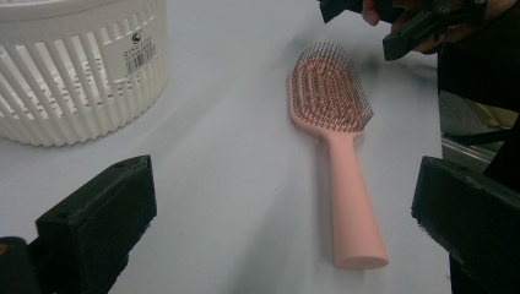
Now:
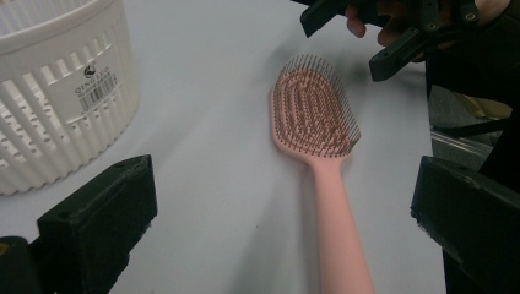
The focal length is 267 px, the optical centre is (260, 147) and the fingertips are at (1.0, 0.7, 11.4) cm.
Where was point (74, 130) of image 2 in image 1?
[119, 91]
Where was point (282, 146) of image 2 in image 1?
[299, 121]
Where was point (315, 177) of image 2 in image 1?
[329, 150]
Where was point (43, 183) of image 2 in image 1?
[87, 138]
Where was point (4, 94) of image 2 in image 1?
[71, 48]
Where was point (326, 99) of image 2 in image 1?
[341, 83]
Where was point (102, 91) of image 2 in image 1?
[143, 58]
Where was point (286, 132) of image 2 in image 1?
[303, 110]
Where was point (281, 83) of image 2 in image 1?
[299, 68]
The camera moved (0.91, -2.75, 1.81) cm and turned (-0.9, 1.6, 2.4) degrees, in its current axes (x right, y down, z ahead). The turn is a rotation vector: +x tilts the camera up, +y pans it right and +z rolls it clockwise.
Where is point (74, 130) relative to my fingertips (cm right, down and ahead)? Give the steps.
In image 1: (119, 91)
Lens distortion: small
With the camera's turn undone = (119, 91) rotated by (0.9, -1.6, -2.4) degrees = (106, 92)
Disparity in y = 92 - 130 = -38 px
Pixels from centre = 92 - 147 = -55 px
Depth = (focal length * move down - pixels from centre * move ahead) / disparity = (267 * (-2.75) - (-55) * 1.81) / (-38) = (-734.25 - (-99.55)) / (-38) = -634.7 / (-38) = 16.7 cm
Right of the camera ≈ -11.8 cm
Down from the camera ≈ -1.1 cm
From the fingertips = (right, down, depth) - fingertips = (-11.8, -1.1, 16.7) - (1.0, 0.7, 11.4) = (-12.8, -1.8, 5.3) cm
Is that point where the fingertips would close? no
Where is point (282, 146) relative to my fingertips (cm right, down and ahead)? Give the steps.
In image 1: (299, 121)
Lens distortion: small
With the camera's turn undone = (299, 121) rotated by (0.9, -1.6, -2.4) degrees = (290, 115)
Disparity in y = 115 - 146 = -31 px
Pixels from centre = 115 - 147 = -32 px
Depth = (focal length * move down - pixels from centre * move ahead) / disparity = (267 * (-2.75) - (-32) * 1.81) / (-31) = (-734.25 - (-57.92)) / (-31) = -676.33 / (-31) = 21.8 cm
Right of the camera = (x - centre x) * depth / focal length = (282 - 260) * 21.8 / 267 = 1.8 cm
Down from the camera = (y - centre y) * depth / focal length = (146 - 147) * 21.8 / 267 = -0.1 cm
From the fingertips = (right, down, depth) - fingertips = (1.8, -0.1, 21.8) - (1.0, 0.7, 11.4) = (0.8, -0.8, 10.4) cm
Is that point where the fingertips would close? no
